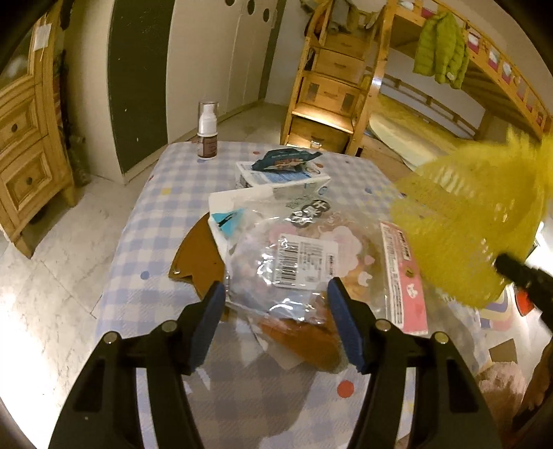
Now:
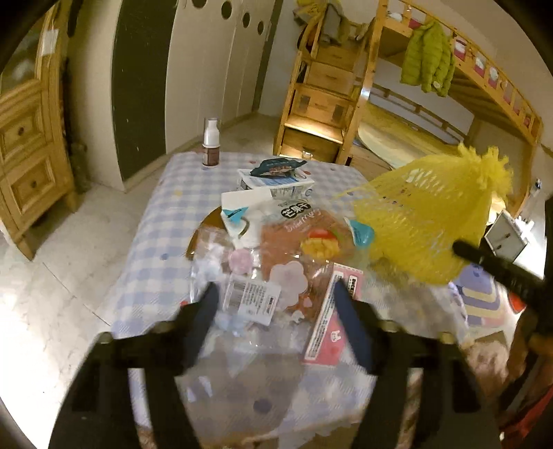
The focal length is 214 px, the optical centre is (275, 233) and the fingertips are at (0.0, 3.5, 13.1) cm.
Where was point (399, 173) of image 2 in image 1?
[433, 169]
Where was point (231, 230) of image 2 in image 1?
[220, 244]
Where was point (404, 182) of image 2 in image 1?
[441, 181]
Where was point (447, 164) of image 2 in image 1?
[494, 160]
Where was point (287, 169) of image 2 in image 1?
[297, 162]
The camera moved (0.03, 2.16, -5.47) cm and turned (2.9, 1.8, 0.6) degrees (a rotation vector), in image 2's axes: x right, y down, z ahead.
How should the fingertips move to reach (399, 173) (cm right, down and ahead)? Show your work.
Same point in image 1: (433, 169)
Lens distortion: too large to triangulate
Depth by eye ≈ 19.4 cm
Right of the camera ≈ 13.2 cm
Down from the camera ≈ -6.5 cm
From the fingertips = (right, down, depth) - fingertips = (13.2, -6.5, 19.4) - (0.0, 3.5, 13.1) = (13.2, -10.0, 6.3) cm
Would closing now pinch that exact spot? no
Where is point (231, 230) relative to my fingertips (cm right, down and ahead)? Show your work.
Same point in image 1: (220, 244)
Lens distortion: small
Without the rotation = (220, 244) rotated by (-2.9, -1.8, -0.6) degrees = (213, 256)
Parallax in y = 256 - 230 = 26 px
Pixels from centre = 256 - 233 = 23 px
Depth = (focal length * move down - pixels from centre * move ahead) / parallax = (214 * 2.16 - 23 * (-5.47)) / 26 = (462.24 - (-125.81)) / 26 = 588.05 / 26 = 22.6 cm
Right of the camera ≈ -4.8 cm
Down from the camera ≈ -0.3 cm
From the fingertips = (right, down, depth) - fingertips = (-4.8, -0.3, 22.6) - (0.0, 3.5, 13.1) = (-4.8, -3.8, 9.5) cm
Would closing now pinch that exact spot? no
